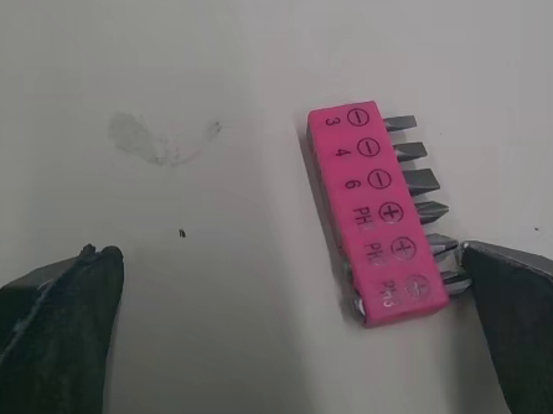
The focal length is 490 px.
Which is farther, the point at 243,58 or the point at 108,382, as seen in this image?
the point at 243,58

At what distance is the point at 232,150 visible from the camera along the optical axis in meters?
0.120

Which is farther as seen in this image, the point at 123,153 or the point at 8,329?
the point at 123,153

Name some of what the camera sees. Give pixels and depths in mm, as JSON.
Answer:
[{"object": "bit holder", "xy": [376, 217], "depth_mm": 99}]

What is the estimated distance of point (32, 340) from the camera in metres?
0.062

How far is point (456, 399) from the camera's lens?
97 mm

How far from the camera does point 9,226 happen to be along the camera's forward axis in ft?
0.358

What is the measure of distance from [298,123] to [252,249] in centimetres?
3.5

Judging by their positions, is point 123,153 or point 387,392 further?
point 123,153

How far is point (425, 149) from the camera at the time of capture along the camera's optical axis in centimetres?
12.1

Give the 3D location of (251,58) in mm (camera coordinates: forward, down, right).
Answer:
(131, -39, -7)

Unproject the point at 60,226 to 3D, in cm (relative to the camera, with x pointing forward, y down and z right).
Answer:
(11.0, 0.4, -4.8)

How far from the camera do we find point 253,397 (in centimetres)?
9.5

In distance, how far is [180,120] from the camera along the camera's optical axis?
4.83 inches

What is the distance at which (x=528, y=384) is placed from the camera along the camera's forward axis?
0.253 ft

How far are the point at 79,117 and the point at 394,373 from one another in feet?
0.309

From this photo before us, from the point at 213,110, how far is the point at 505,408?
0.299ft
